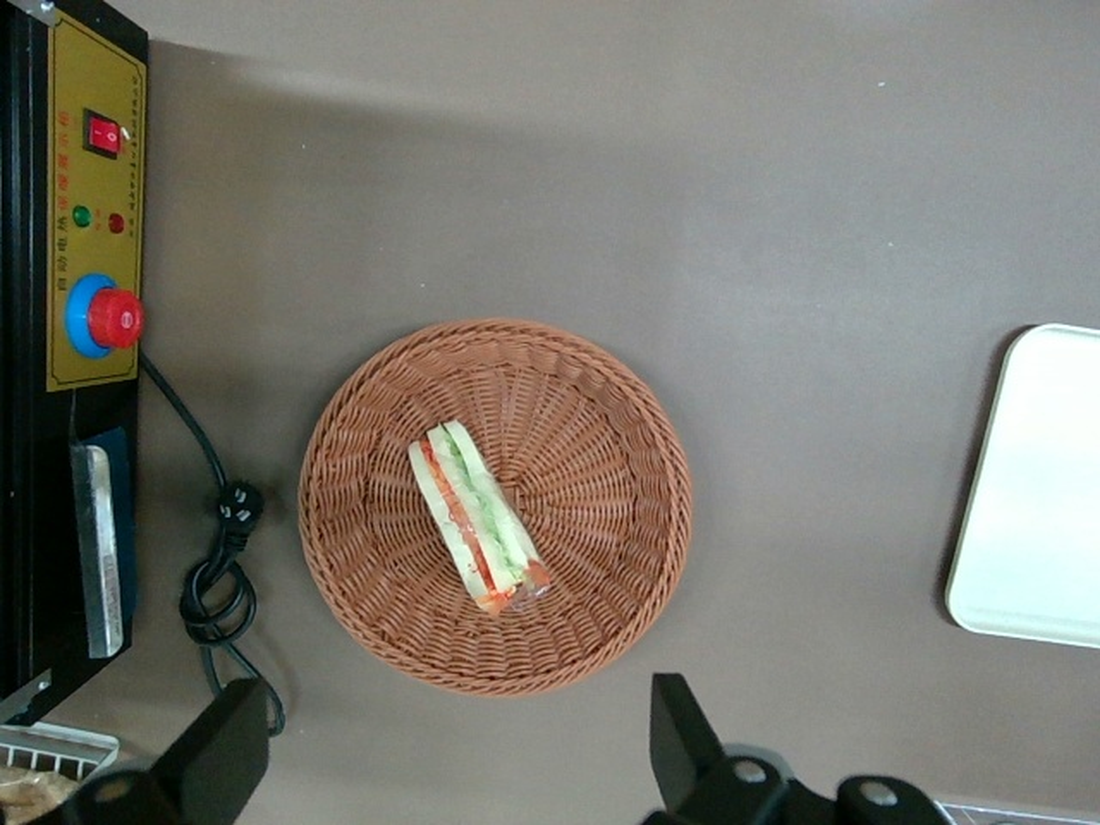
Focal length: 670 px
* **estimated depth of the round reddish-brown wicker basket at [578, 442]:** 52.8cm.
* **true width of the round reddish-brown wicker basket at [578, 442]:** 29.0cm.
